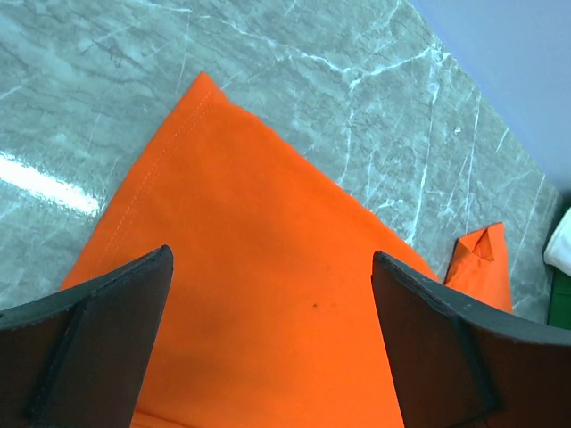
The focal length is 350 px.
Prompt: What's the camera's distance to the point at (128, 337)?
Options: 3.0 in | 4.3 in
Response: 4.3 in

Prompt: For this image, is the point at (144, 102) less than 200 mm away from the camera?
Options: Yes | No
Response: No

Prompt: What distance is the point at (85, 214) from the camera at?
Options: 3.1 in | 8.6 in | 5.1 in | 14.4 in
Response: 8.6 in

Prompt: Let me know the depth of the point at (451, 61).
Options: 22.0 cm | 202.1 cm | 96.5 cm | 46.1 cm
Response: 46.1 cm

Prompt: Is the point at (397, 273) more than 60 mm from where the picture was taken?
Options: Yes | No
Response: Yes

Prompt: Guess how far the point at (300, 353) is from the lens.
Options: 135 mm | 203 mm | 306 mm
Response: 306 mm

